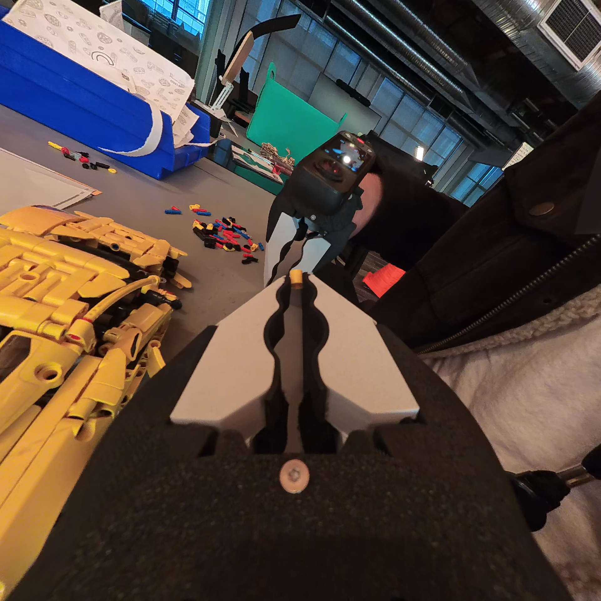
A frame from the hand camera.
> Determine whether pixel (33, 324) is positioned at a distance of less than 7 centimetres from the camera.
nope
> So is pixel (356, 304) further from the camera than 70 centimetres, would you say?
nope
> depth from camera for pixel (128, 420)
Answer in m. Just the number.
0.063
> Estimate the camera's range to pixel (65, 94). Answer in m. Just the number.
0.351
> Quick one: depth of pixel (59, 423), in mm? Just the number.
106
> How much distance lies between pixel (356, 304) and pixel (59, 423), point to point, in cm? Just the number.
34.7
